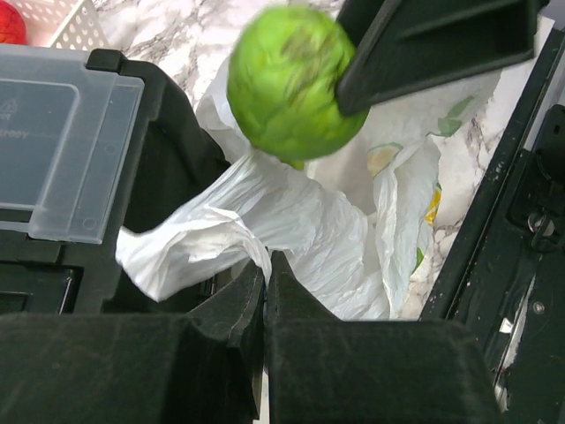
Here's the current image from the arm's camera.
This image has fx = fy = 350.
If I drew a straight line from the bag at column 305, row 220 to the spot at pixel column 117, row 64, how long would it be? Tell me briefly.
About 0.148 m.
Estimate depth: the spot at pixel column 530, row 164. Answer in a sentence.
I'd say 0.429 m.
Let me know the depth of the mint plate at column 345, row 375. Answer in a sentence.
I don't see the mint plate anywhere in the frame.
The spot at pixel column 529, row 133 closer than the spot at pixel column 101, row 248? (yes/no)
No.
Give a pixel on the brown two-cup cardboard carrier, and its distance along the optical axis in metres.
I don't see the brown two-cup cardboard carrier anywhere in the frame.
